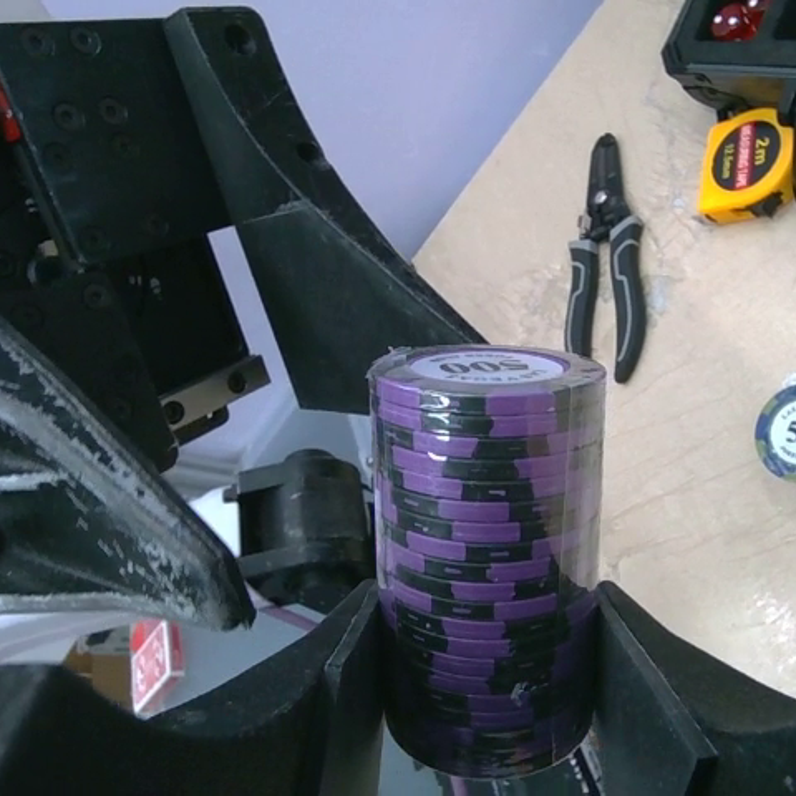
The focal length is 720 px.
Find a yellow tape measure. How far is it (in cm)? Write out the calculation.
Pixel: (747, 166)
Endpoints: (744, 218), (748, 111)
Apparent span = √((748 − 744)² + (218 − 111)²) = 107 px
Actual span ≈ 5.8 cm
Distance from the camera = focal length × actual span / apparent span = 720 × 5.8 / 107 = 39.0 cm
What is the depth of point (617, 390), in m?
0.44
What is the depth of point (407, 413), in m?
0.11
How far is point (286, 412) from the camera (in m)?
0.75
